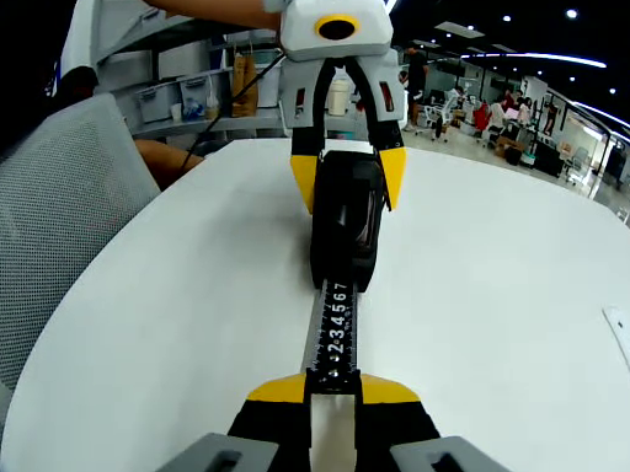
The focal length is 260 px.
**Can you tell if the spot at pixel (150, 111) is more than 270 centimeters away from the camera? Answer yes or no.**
no

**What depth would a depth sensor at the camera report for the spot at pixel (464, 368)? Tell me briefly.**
It's roughly 13.0 centimeters from the lens.

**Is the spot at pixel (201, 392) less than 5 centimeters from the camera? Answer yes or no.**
no

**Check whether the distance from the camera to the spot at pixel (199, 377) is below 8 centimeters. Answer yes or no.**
no

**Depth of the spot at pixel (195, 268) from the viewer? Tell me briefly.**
Close to 20.5 centimeters.

